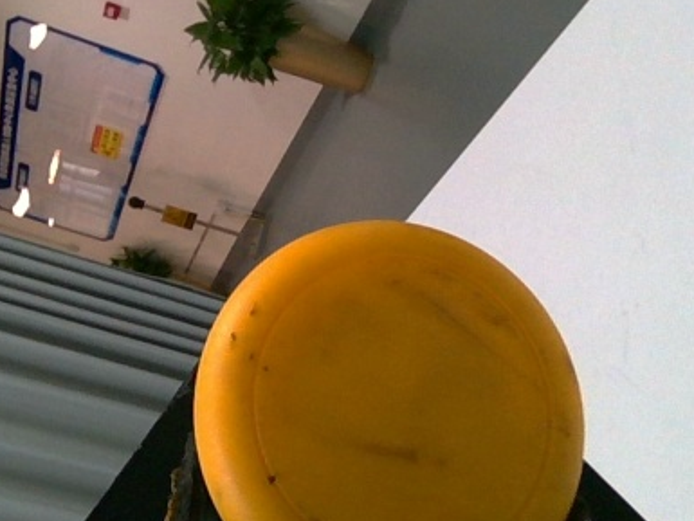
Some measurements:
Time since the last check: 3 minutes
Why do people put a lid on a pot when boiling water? The lid keeps the heat in, so the water boils sooner.
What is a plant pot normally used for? It holds soil and a growing plant.
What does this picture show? A round orange-yellow object fills the lower middle of a tilted view of a room with a pale surface, a grey floor and potted plants.
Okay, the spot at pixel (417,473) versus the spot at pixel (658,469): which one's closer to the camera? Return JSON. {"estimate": "spot at pixel (417,473)"}
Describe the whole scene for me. The view is tilted, with a round, slightly marked orange-yellow object close to the camera and a plain white surface on the right. Behind them are a grey floor and a light wall with a blue-edged board on it. There are green plants near the wall and a grey ridged surface at the lower left.
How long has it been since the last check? 3 minutes
